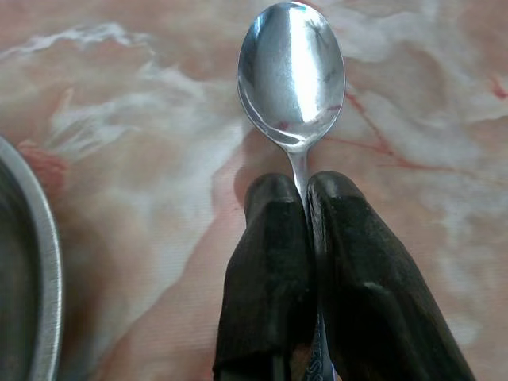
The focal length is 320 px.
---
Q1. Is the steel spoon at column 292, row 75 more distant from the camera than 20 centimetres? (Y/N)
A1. N

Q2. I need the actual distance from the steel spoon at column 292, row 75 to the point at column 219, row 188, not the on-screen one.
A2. The direct distance between the steel spoon at column 292, row 75 and the point at column 219, row 188 works out to 6.0 centimetres.

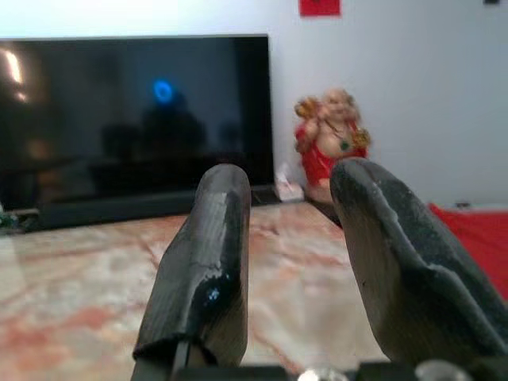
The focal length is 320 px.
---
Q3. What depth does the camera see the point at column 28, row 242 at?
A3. The depth of the point at column 28, row 242 is 70.4 centimetres.

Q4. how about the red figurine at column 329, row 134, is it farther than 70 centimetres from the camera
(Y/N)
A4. Y

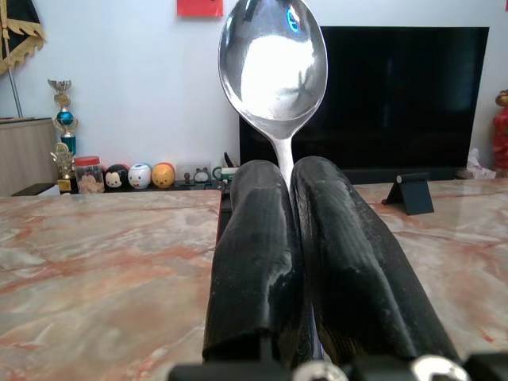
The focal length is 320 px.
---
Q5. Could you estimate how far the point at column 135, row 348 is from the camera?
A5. Judging by eye, the point at column 135, row 348 is 32.4 centimetres from the camera.

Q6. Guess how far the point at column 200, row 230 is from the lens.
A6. The estimated depth of the point at column 200, row 230 from the camera is 61.3 centimetres.

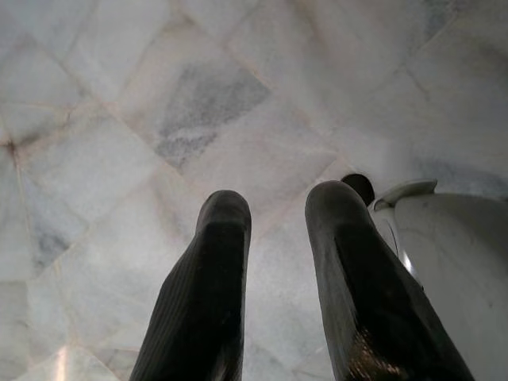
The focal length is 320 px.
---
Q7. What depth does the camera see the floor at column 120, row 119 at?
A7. The range from the camera to the floor at column 120, row 119 is 69.9 centimetres.

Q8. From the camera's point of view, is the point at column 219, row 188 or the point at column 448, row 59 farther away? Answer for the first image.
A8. Comparing the point at column 448, row 59 with the point at column 219, row 188, the object at greater depth is the point at column 448, row 59.

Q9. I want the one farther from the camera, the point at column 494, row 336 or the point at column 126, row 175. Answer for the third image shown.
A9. Between the point at column 126, row 175 and the point at column 494, row 336, the one that lies farther from the camera is the point at column 126, row 175.

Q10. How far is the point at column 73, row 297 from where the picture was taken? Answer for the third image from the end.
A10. The point at column 73, row 297 is at a depth of 45.4 centimetres.

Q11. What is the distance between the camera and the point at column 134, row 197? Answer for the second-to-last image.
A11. The estimated depth of the point at column 134, row 197 from the camera is 83.1 centimetres.

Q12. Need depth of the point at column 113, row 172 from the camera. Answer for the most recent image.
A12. The camera is separated from the point at column 113, row 172 by 71.3 centimetres.

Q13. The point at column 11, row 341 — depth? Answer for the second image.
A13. The depth of the point at column 11, row 341 is 37.5 centimetres.

